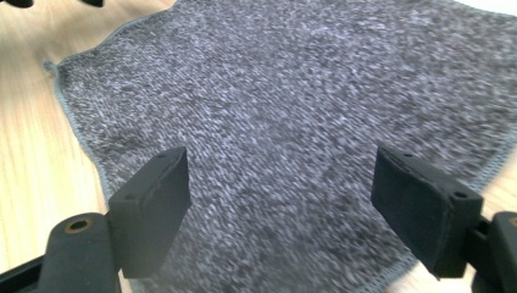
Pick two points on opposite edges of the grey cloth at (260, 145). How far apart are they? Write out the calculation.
True size ≈ 25.2 cm
Edge pixels: (84, 145), (510, 145)
Apparent size = 510 - 84 = 426 px
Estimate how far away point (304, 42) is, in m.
0.202
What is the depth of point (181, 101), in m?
0.191
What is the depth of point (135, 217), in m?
0.065
